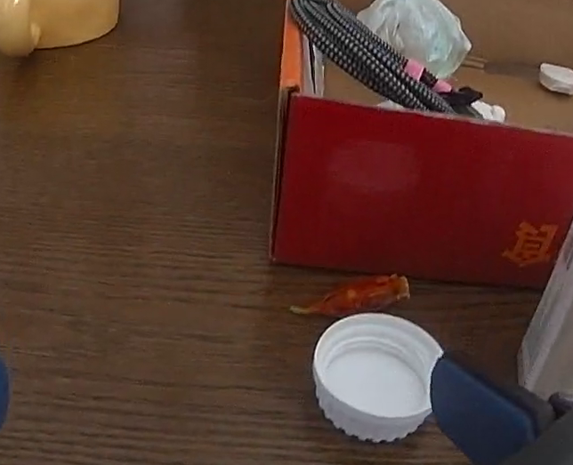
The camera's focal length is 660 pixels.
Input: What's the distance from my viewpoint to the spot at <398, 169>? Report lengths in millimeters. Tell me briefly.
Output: Measured from the camera, the spot at <398, 169> is 217 millimeters away.
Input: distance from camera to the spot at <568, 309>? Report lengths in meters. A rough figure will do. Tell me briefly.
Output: The spot at <568, 309> lies at roughly 0.18 meters from the camera.
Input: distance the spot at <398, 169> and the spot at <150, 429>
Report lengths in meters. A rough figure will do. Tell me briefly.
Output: The spot at <150, 429> lies at a distance from the spot at <398, 169> of about 0.11 meters.
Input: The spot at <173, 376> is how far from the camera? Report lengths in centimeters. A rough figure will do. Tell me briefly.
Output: In camera coordinates, the spot at <173, 376> has a depth of 20 centimeters.
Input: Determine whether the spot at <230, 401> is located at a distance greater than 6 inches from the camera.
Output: yes
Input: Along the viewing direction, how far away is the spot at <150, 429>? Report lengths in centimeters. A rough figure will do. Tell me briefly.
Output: Measured from the camera, the spot at <150, 429> is 19 centimeters away.
